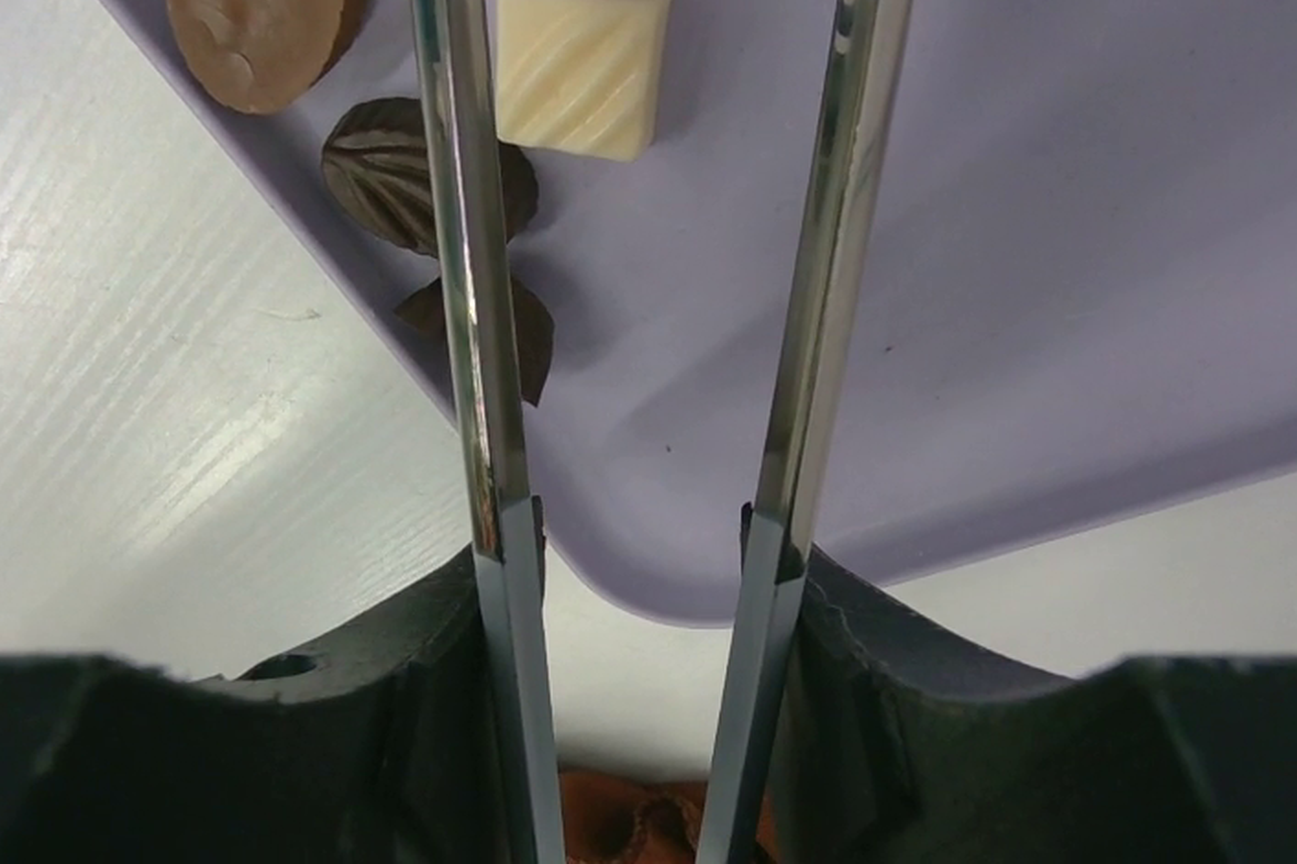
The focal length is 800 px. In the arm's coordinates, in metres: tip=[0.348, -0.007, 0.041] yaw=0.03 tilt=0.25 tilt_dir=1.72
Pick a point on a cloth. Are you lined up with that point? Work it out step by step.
Cloth: pixel (633, 822)
Spot straight below the gripper: (646, 419)
Offset right in the image ≈ -0.005 m
Offset up in the image ≈ -0.153 m
Image right, in the arm's axes = (cos(yaw), sin(yaw)) = (cos(0.03), sin(0.03)) = (1.000, 0.030)
Image up, in the arm's axes = (-sin(yaw), cos(yaw)) = (-0.030, 1.000)
Move = offset right × image right + offset up × image up = -0.005 × (1.000, 0.030) + (-0.153) × (-0.030, 1.000) = (0.000, -0.153) m
New position = tip + move = (0.348, -0.007) + (0.000, -0.153) = (0.348, -0.160) m
Distance to move = √(0.000² + (-0.153)²) = 0.153 m
Lined up (within 0.02 m)? 0.153 ≥ 0.02, so no
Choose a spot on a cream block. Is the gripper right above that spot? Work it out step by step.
Cream block: pixel (580, 30)
Spot straight below the gripper: (646, 419)
Offset right in the image ≈ -0.009 m
Offset up in the image ≈ 0.081 m
Image right, in the arm's axes = (cos(yaw), sin(yaw)) = (cos(0.03), sin(0.03)) = (1.000, 0.030)
Image up, in the arm's axes = (-sin(yaw), cos(yaw)) = (-0.030, 1.000)
Move = offset right × image right + offset up × image up = -0.009 × (1.000, 0.030) + 0.081 × (-0.030, 1.000) = (-0.011, 0.081) m
New position = tip + move = (0.348, -0.007) + (-0.011, 0.081) = (0.337, 0.074) m
Distance to move = √((-0.011)² + 0.081²) = 0.082 m
Lined up (within 0.02 m)? 0.082 ≥ 0.02, so no
